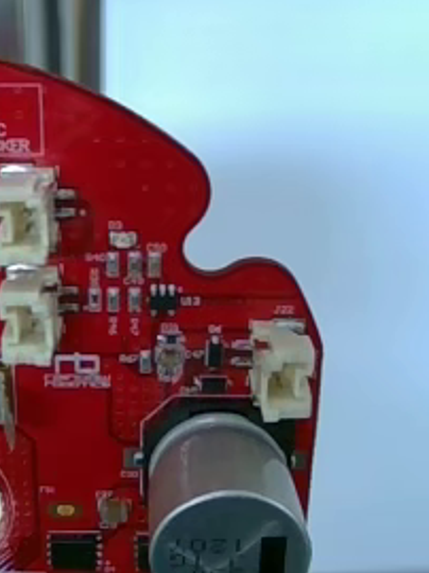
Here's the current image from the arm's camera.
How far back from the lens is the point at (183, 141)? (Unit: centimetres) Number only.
21.1
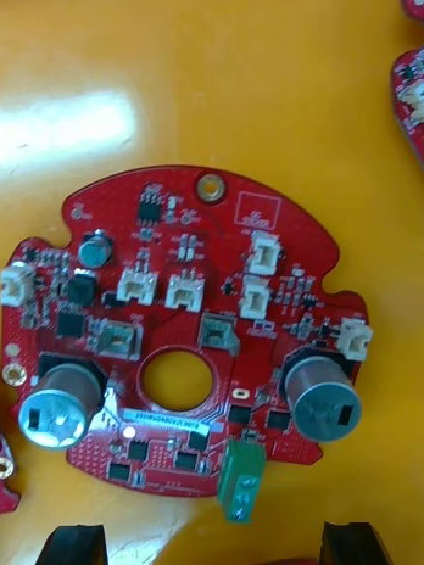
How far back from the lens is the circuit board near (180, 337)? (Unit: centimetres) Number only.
11.9
